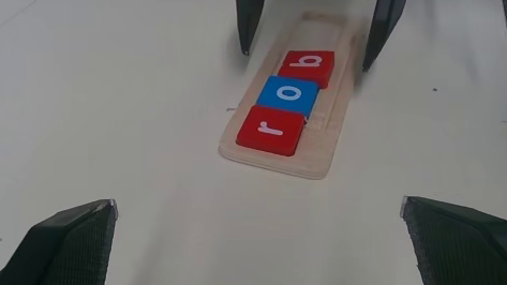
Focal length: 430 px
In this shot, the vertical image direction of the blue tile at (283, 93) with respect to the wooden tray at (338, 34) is down.
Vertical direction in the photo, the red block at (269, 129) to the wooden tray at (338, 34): up.
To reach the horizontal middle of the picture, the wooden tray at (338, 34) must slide left.
